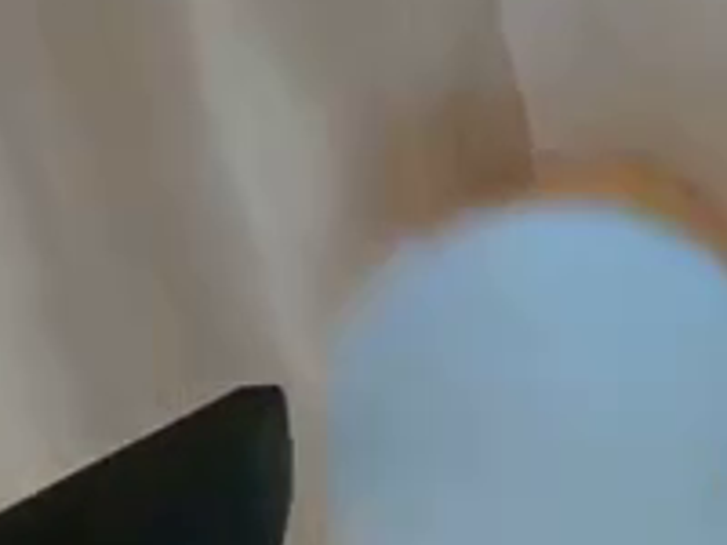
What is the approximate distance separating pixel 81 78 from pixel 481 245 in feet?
0.320

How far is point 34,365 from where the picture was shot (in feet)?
0.647

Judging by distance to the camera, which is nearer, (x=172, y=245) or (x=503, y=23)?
(x=503, y=23)

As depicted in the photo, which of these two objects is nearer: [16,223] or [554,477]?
[554,477]

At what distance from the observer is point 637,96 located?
163mm

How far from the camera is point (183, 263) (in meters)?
0.187

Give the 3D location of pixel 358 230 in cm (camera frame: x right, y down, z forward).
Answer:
(0.0, -0.6, 17.8)

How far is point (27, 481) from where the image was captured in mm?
202

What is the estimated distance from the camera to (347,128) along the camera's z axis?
0.576ft

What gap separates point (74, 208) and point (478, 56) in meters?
0.067

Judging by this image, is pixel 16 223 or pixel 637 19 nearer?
pixel 637 19

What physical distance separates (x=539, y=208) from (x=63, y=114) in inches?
4.00

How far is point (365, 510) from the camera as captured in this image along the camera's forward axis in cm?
11.4

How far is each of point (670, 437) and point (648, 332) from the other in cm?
1.0

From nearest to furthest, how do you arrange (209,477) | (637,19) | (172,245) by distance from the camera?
(209,477) → (637,19) → (172,245)

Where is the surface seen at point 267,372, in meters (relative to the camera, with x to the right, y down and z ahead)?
(-0.014, 0.015, 0.187)

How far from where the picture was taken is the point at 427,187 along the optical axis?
17.4 centimetres

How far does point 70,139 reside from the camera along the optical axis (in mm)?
188

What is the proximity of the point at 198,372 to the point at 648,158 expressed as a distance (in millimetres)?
77

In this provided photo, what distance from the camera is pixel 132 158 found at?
186mm

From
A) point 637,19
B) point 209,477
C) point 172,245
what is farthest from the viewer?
point 172,245

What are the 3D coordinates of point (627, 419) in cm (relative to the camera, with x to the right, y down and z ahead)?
(2.4, 1.3, 10.6)

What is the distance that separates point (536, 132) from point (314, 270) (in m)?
0.040
